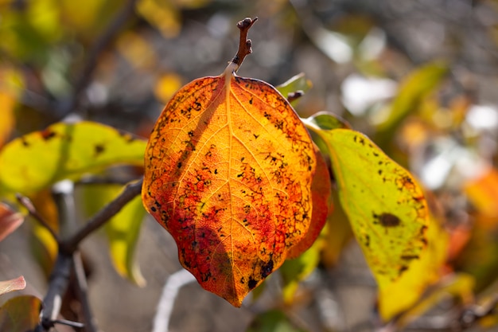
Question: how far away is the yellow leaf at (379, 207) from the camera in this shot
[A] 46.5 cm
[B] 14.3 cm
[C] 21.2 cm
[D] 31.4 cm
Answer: D

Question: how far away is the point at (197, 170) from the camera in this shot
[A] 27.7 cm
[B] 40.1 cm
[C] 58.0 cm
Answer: A

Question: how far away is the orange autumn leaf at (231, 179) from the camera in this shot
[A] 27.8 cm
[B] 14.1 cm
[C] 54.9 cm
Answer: A

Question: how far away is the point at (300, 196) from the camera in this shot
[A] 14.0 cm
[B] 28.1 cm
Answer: B

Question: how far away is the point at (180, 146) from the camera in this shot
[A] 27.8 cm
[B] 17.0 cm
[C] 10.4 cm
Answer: A

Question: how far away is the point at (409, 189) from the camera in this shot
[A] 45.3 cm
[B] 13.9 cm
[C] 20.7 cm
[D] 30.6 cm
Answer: D

